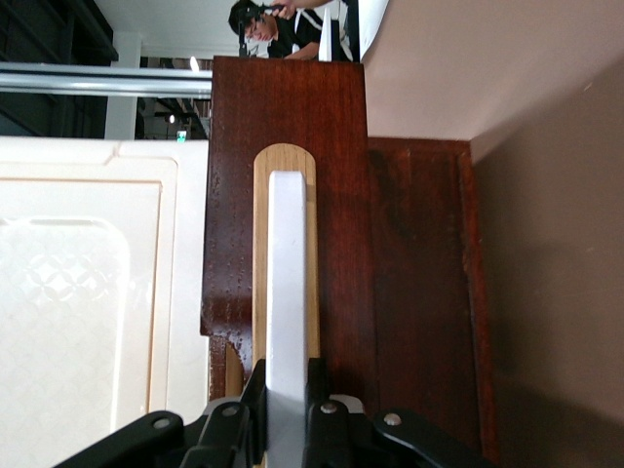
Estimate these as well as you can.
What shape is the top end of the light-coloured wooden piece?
Rounded, like a half circle
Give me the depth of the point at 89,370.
Around 10 inches.
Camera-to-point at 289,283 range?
About 6 inches.
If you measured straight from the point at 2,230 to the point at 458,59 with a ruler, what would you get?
It's about 15 inches.
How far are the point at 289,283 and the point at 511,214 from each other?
About 7 inches apart.
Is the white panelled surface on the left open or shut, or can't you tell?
It looks shut
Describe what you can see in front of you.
A black gripper at the bottom of the view is next to a long white bar, with a rounded light-wood piece and dark reddish-brown wood behind it. A cream panelled surface is on the left and a plain brownish wall is on the right. At the top, part of a person in a dark shirt is visible, along with a metal rail.
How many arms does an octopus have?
Eight
